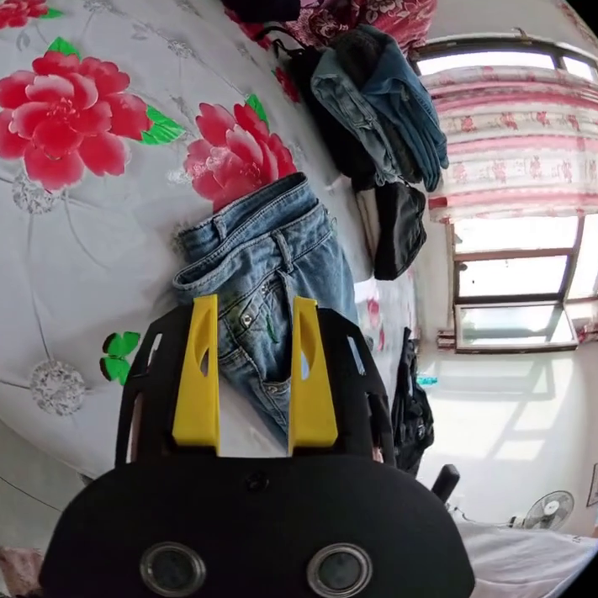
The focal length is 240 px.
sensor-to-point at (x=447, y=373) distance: 232.8 cm
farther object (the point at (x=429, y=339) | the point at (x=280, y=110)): the point at (x=429, y=339)
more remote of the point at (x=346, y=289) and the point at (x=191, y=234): the point at (x=346, y=289)
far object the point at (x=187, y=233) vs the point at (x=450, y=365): the point at (x=450, y=365)
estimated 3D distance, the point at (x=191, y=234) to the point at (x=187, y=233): 0.4 cm
